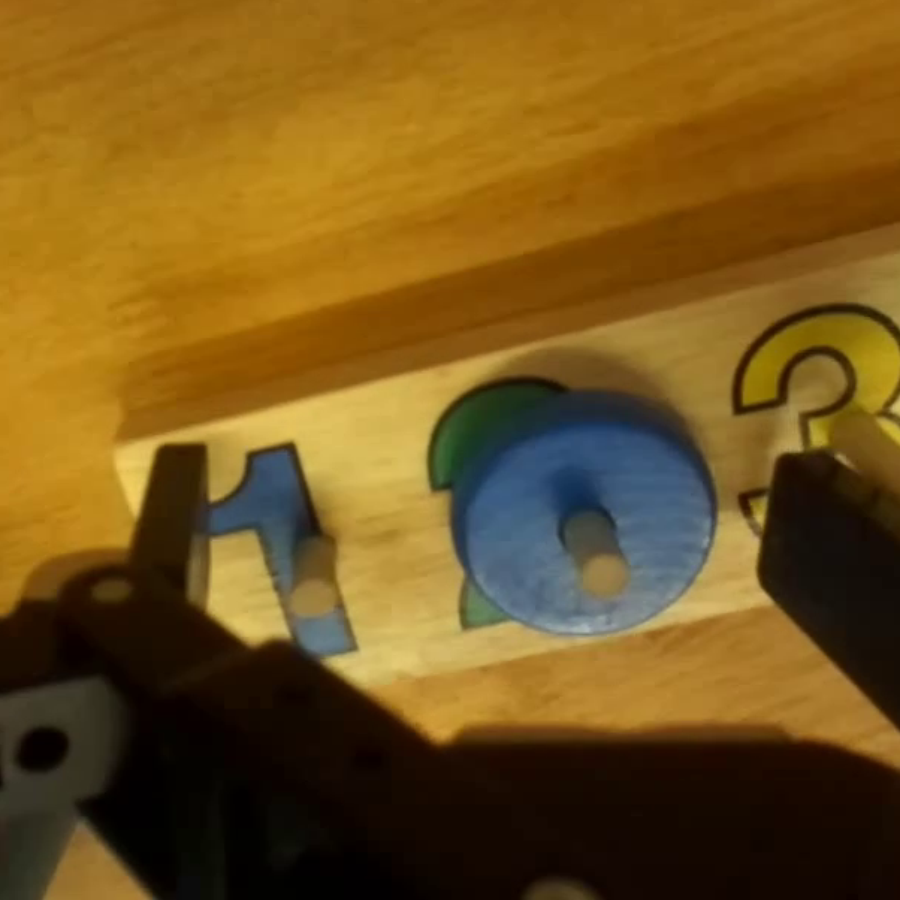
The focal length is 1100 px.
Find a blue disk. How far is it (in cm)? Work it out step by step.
Location: (598, 449)
Edge pixels: (495, 601), (684, 427)
Size in the image = sqrt((684 - 495)^2 + (601 - 427)^2) = 257 px
Actual size: about 3.8 cm
Distance = focal length * actual size / size in the image = 1100 * 3.8 / 257 = 16.3 cm
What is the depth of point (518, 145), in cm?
15.9
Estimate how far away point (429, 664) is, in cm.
18.5
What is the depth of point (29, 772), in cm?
11.3
